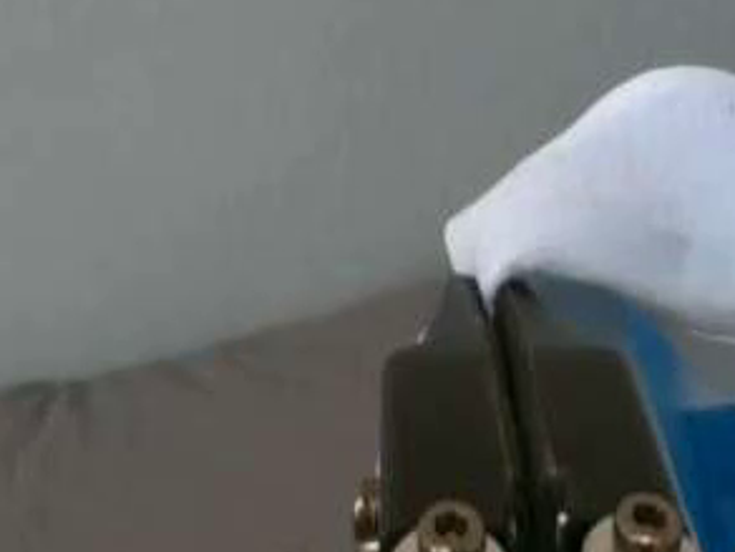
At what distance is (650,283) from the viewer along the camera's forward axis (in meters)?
0.150

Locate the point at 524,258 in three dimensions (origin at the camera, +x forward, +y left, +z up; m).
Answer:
(0.146, -0.028, 0.002)

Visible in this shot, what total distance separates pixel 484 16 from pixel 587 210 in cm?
42.8

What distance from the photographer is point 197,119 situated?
0.584 metres

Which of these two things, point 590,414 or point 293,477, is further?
point 293,477

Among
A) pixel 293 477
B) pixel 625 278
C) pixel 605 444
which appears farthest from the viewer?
pixel 293 477

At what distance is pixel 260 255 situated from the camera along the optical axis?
62.9 centimetres

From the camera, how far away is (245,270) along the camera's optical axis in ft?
2.082

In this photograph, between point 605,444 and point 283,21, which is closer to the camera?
point 605,444

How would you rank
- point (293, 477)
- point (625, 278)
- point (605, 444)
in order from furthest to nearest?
point (293, 477), point (625, 278), point (605, 444)

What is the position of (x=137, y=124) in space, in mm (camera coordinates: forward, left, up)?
(584, 159, 78)

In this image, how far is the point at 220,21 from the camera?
556 millimetres

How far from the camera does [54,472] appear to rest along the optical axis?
590 millimetres

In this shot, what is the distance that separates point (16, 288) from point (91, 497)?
0.488ft

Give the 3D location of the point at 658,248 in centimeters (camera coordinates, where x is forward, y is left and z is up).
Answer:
(15.0, -5.4, 0.4)

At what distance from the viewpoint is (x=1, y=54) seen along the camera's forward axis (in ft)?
1.843

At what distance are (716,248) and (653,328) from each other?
0.053 feet

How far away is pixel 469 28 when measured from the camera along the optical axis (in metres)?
0.563

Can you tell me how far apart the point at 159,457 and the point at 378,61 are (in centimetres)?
25.6

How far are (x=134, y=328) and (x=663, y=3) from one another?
432mm

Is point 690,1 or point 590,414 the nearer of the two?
point 590,414

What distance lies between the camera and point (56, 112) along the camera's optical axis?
1.901 feet

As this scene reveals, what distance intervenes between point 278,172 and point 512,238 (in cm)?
46.5
